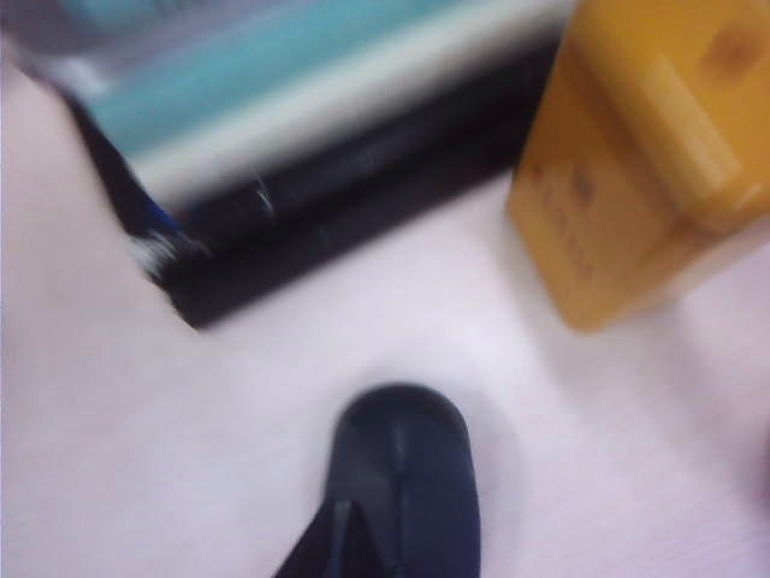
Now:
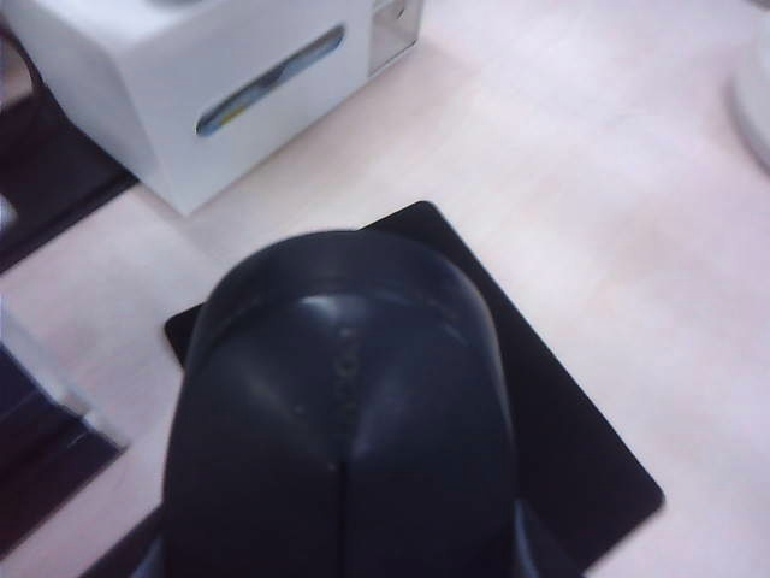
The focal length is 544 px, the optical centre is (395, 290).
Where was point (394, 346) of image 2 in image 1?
moved
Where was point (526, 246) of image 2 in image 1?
out of view
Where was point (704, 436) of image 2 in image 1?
out of view
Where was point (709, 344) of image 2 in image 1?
out of view
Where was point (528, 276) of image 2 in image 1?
out of view
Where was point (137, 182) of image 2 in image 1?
out of view
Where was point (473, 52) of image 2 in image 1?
out of view
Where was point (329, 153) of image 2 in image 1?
out of view
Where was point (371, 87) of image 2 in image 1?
out of view
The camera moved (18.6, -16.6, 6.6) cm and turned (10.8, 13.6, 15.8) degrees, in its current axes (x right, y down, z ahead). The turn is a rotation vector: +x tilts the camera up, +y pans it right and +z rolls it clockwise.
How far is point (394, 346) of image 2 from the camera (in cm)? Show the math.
In image 1: it moved, so can't triangulate
Depth by eye: about 8.1 cm
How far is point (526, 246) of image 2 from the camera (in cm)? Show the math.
In image 1: out of view, so can't triangulate
Depth by eye: about 34.2 cm
